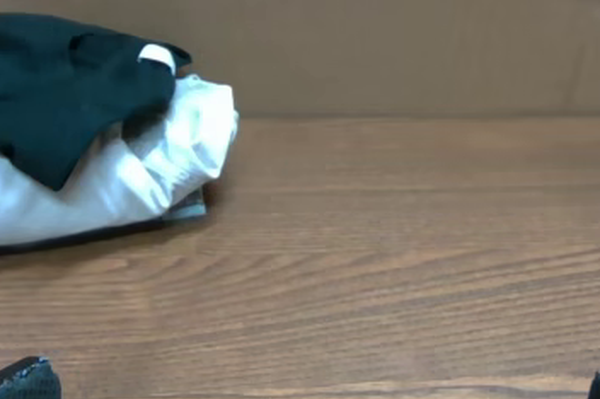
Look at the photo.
forward distance from the gripper tips along the tool axis to the black garment near 16,91: 306 millimetres
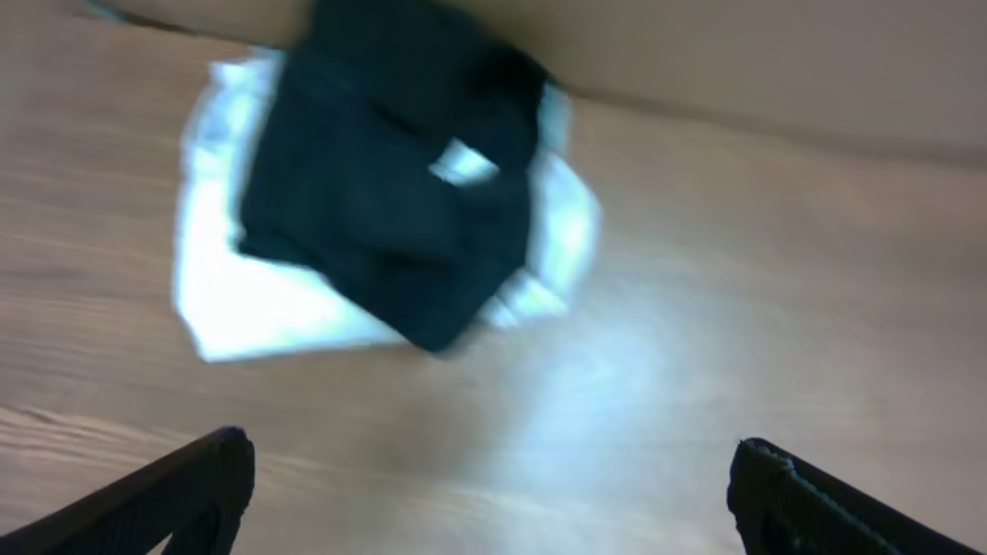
forward distance from the gripper tips along the tool axis to the black cloth near 398,82: 274 millimetres
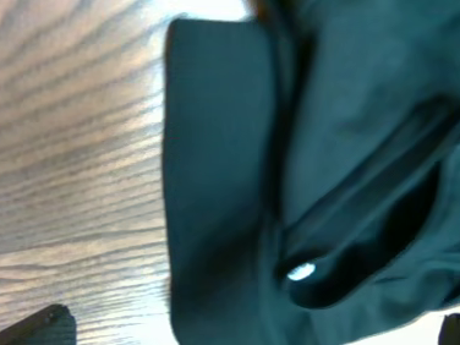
forward distance from the gripper tips along the tool axis to the black cloth near 406,142: 113 millimetres
